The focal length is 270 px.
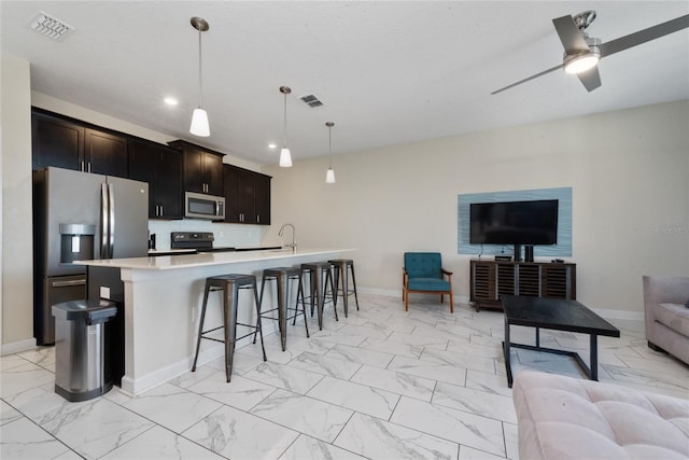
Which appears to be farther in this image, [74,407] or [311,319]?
[311,319]

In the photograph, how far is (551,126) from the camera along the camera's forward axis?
3.96m

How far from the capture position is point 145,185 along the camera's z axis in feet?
10.9

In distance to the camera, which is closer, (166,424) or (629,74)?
(166,424)

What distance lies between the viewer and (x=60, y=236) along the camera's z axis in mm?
2723

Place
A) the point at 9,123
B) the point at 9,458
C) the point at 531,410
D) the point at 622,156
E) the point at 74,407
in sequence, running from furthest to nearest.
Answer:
the point at 622,156 > the point at 9,123 > the point at 74,407 > the point at 9,458 > the point at 531,410

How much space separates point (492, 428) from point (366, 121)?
3.62 metres

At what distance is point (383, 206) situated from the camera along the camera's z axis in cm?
509

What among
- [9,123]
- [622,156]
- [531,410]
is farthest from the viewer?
[622,156]

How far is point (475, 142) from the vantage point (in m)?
4.41

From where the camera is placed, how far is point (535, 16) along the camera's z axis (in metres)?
2.05

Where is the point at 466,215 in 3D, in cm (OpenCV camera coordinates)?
(199, -23, 445)

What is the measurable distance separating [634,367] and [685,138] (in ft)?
10.2

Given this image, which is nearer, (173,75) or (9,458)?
(9,458)

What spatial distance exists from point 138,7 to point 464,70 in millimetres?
2775

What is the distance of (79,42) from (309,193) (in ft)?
12.9

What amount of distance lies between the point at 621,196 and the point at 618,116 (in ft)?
3.50

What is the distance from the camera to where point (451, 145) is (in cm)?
457

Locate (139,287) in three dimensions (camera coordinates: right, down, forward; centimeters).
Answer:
(-144, 40, 191)

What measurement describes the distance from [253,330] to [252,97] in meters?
2.66

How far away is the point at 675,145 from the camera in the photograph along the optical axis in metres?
3.42

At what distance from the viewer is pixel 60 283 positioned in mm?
2744

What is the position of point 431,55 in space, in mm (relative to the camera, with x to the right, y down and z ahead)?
(788, -1587, 2484)
